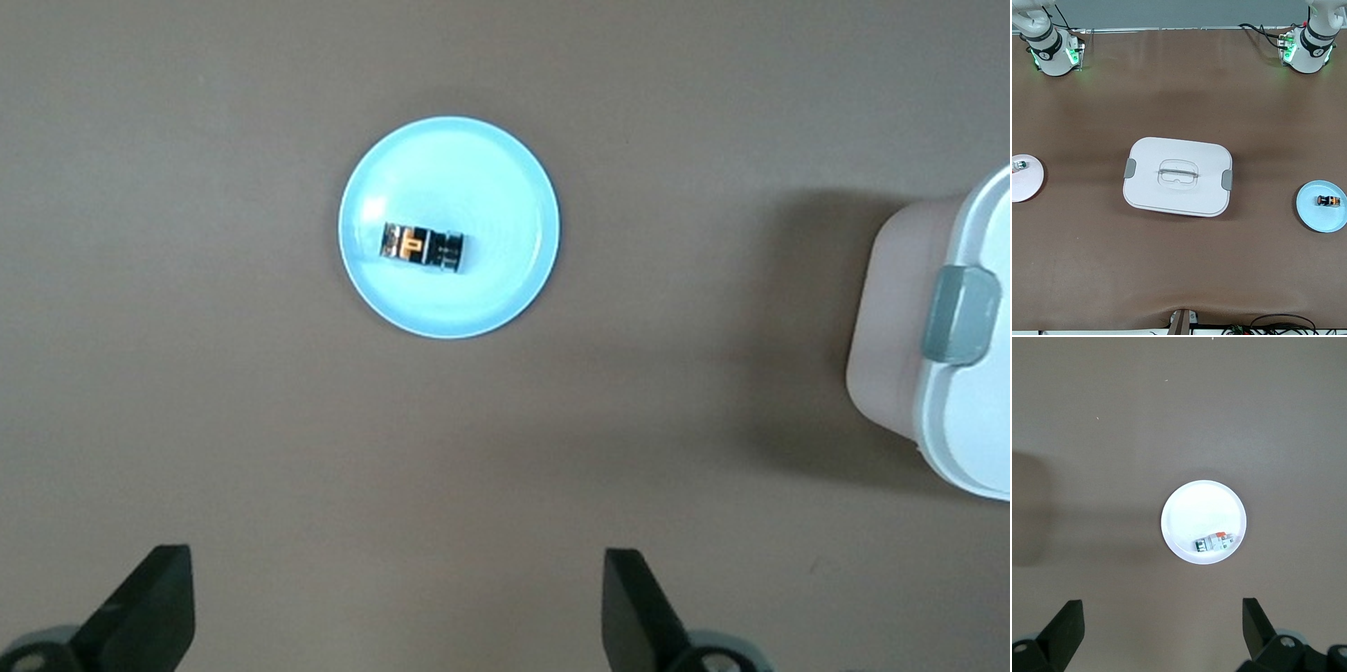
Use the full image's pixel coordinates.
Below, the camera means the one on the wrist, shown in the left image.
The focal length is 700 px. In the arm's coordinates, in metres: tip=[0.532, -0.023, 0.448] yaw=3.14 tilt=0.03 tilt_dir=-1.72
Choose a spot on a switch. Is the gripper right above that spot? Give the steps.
Switch: pixel (422, 244)
Going straight down, the gripper lands at: (429, 365)
Gap right in the image ~ -0.002 m
Gap up in the image ~ 0.104 m
Image right, in the arm's axes = (cos(yaw), sin(yaw)) = (cos(3.14), sin(3.14)) = (-1.000, 0.002)
Image up, in the arm's axes = (-sin(yaw), cos(yaw)) = (-0.002, -1.000)
Move = gap right * image right + gap up * image up = -0.002 * (-1.000, 0.002) + 0.104 * (-0.002, -1.000) = (0.002, -0.104) m
New position = tip + move = (0.532, -0.023) + (0.002, -0.104) = (0.534, -0.127) m
Distance to move = sqrt(0.002**2 + (-0.104)**2) = 0.104 m
Lined up (within 0.02 m)? 0.104 >= 0.02, so no
